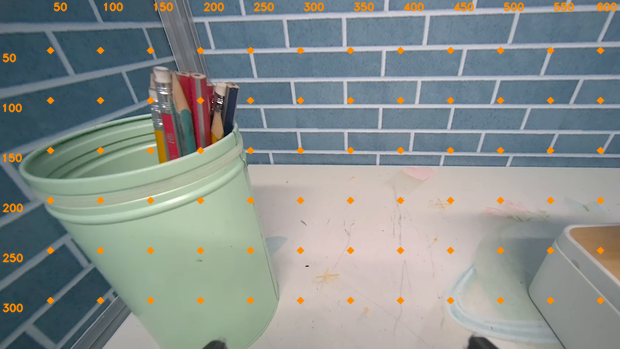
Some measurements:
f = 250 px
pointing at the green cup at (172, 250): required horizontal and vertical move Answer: 98 mm to the left; 1 mm up.
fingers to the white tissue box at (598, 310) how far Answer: 190 mm.
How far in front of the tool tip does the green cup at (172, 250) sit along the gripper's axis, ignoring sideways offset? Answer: 51 mm.
